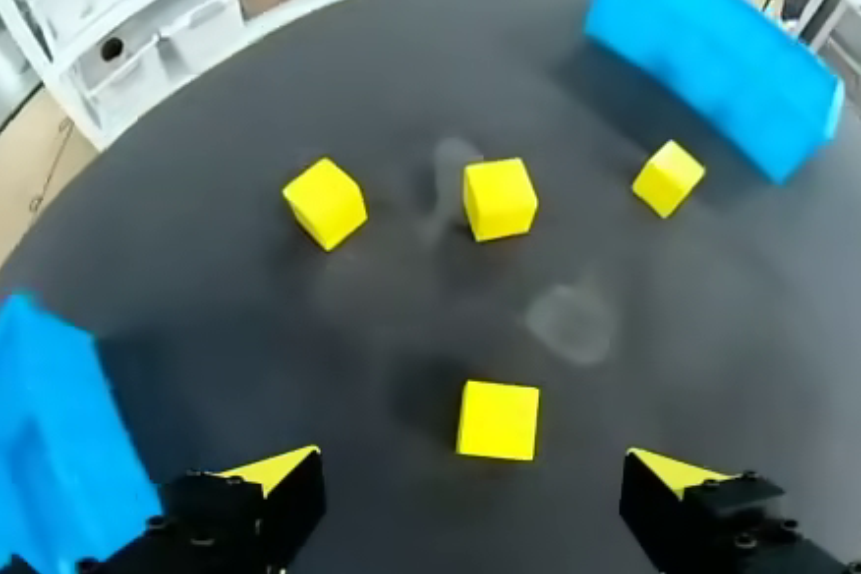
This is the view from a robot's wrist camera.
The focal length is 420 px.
In reality, the yellow cubes seen at column 500, row 419 is 3.1 cm wide.
The camera is separated from the yellow cubes seen at column 500, row 419 by 16.0 cm.
